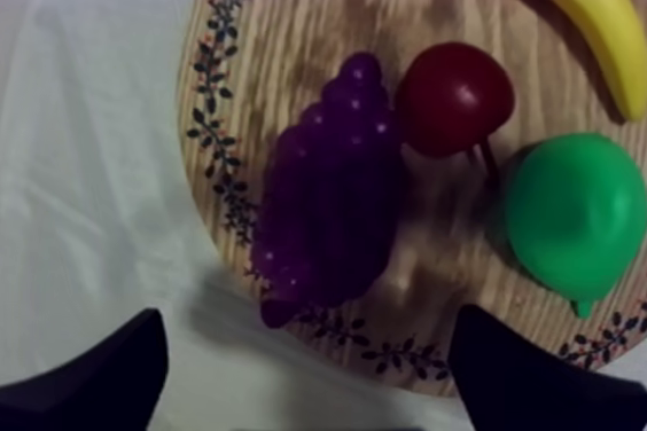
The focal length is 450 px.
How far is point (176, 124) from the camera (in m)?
0.26
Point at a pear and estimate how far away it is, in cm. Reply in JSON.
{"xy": [575, 212], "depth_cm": 15.3}
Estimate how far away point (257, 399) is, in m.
0.29
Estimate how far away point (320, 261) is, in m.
0.21
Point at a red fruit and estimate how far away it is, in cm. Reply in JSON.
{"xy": [454, 96], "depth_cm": 16.9}
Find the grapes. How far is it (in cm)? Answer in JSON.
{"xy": [329, 195], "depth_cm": 19.7}
